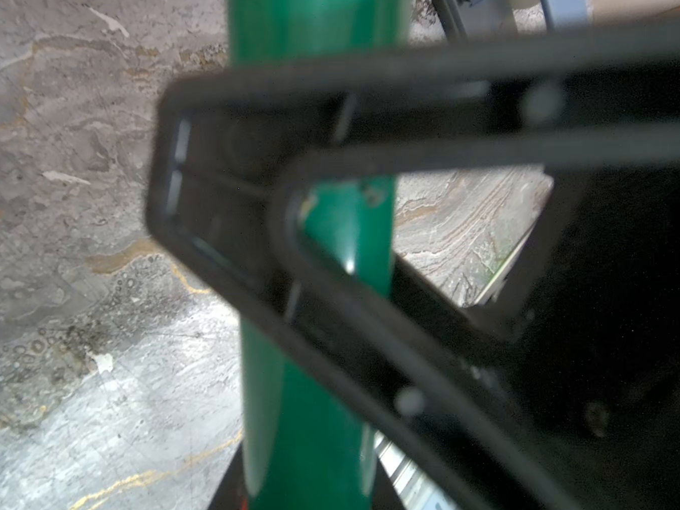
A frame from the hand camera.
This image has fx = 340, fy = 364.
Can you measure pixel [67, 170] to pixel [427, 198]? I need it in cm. 19.5 centimetres
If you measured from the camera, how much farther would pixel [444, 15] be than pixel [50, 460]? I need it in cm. 10.2 centimetres
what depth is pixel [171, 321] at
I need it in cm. 13.6 centimetres
